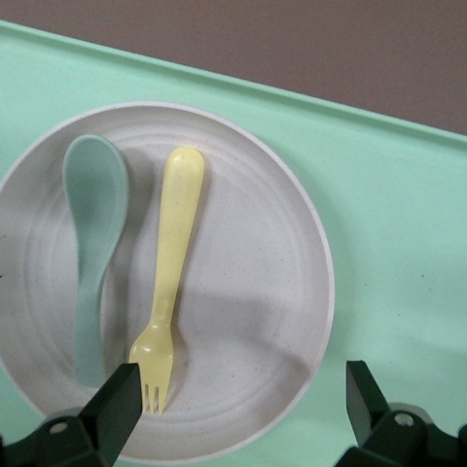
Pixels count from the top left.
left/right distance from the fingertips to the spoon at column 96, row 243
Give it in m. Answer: 0.082 meters left
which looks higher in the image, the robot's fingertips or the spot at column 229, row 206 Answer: the spot at column 229, row 206
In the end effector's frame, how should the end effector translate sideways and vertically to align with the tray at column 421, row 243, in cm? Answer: 9.6 centimeters right, then 5.0 centimeters up
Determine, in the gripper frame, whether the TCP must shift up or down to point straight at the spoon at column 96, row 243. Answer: up
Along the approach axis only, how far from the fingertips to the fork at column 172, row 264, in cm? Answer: 5.2 centimeters
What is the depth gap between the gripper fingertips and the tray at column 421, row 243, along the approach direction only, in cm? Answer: 4.9 centimeters
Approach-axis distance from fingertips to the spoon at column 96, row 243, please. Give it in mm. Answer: 46 millimeters
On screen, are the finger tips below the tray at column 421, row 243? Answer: yes
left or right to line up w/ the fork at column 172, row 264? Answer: left
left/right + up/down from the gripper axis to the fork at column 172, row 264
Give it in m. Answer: 0.042 meters left, then 0.038 meters up
